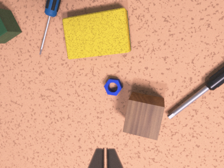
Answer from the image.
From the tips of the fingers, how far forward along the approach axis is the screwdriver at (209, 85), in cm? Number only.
21.2
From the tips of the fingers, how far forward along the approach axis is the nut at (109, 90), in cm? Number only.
25.2
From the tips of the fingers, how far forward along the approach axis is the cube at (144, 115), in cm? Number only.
19.5
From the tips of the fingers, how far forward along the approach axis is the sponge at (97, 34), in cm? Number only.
24.9
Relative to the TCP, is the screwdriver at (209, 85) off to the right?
yes
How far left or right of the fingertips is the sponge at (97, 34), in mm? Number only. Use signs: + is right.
-11
